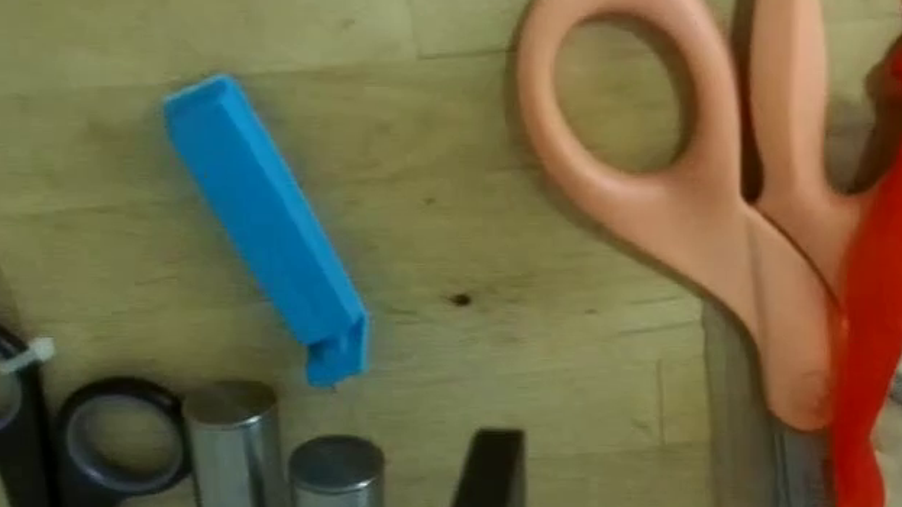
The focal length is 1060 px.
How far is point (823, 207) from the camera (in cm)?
21.2
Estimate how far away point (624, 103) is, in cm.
20.7
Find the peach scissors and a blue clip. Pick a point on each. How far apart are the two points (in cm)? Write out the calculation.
Peach scissors: at (782, 310), depth ≈ 22.3 cm
Blue clip: at (265, 220), depth ≈ 20.3 cm
Gap across the image ≈ 10.3 cm
Depth gap = 22.3 - 20.3 = 2.0 cm
Total distance = sqrt(gap across the image^2 + depth gap^2) = sqrt(10.3^2 + 2.0^2) = 10.5 cm
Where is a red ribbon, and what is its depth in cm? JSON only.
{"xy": [895, 252], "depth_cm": 21.0}
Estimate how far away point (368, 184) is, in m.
0.212
